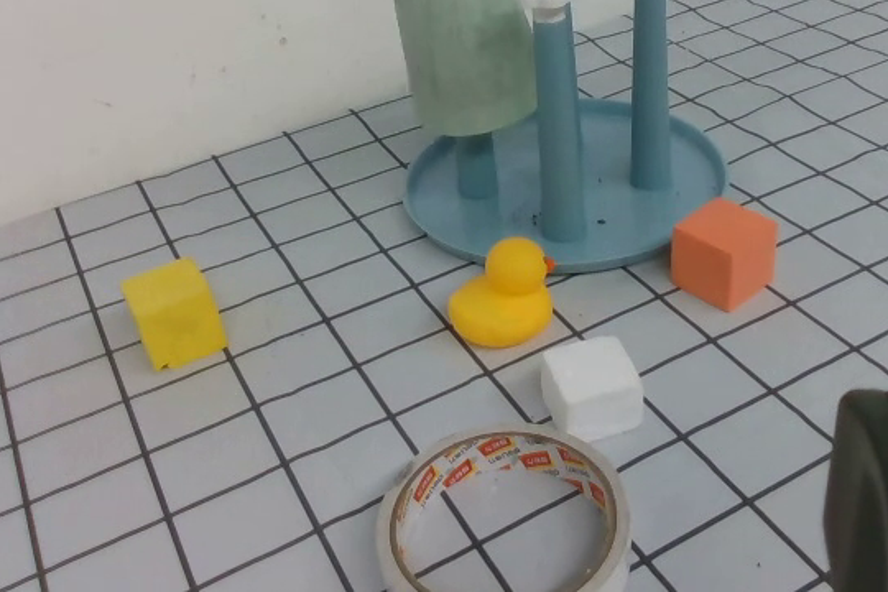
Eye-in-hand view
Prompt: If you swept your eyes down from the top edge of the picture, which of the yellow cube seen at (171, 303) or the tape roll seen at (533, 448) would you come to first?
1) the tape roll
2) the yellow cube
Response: 2

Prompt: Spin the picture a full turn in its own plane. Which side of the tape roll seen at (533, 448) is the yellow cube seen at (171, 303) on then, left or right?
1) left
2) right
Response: 1

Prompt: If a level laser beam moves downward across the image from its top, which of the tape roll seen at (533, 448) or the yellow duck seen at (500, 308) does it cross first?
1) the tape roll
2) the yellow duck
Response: 2

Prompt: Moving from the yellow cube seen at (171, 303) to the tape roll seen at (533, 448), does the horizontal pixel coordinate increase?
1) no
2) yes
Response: 2

